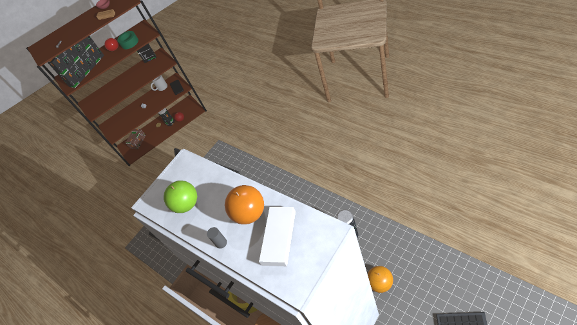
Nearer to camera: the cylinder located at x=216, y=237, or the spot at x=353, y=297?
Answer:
the cylinder located at x=216, y=237
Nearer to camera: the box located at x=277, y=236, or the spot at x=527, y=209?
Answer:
the box located at x=277, y=236
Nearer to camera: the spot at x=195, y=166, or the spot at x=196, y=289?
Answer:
the spot at x=195, y=166
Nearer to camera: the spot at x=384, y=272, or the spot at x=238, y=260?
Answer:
the spot at x=238, y=260
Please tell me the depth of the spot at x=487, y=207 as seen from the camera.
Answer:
I'd estimate 2268 millimeters.
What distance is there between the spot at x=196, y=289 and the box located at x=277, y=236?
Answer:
Around 579 millimeters.
